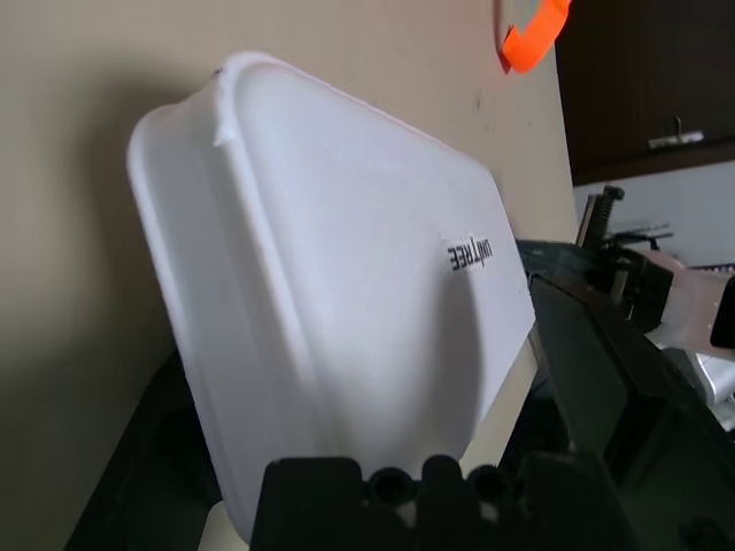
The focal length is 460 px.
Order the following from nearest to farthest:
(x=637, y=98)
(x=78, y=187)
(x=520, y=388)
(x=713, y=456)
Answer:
(x=713, y=456)
(x=78, y=187)
(x=520, y=388)
(x=637, y=98)

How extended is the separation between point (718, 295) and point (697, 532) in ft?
0.729

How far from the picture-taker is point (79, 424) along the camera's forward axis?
0.088m

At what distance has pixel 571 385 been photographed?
0.097 m

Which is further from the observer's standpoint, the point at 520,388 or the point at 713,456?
the point at 520,388

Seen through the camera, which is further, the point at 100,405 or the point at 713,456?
the point at 100,405

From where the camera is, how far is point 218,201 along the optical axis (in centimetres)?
7.3

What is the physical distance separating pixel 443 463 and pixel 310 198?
0.049 metres

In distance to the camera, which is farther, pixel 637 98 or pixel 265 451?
pixel 637 98

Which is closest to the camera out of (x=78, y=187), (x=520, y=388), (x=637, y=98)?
(x=78, y=187)

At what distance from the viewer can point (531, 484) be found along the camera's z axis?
0.203ft

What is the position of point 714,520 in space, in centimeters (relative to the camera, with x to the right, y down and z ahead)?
(4.8, 3.4, 6.3)

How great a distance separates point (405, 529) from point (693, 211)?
2.451m

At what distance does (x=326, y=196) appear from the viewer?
0.279ft

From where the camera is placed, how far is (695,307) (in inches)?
9.63

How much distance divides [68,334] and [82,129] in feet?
0.135

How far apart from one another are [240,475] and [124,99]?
3.24 inches

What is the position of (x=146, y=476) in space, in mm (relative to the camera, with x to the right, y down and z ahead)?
(-34, 31, 69)

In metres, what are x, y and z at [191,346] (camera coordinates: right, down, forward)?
(-0.030, 0.012, 0.078)

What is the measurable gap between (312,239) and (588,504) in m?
0.056

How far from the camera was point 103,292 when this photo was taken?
0.307 ft

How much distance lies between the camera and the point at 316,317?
0.074 m

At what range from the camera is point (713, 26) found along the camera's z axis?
5.837 feet
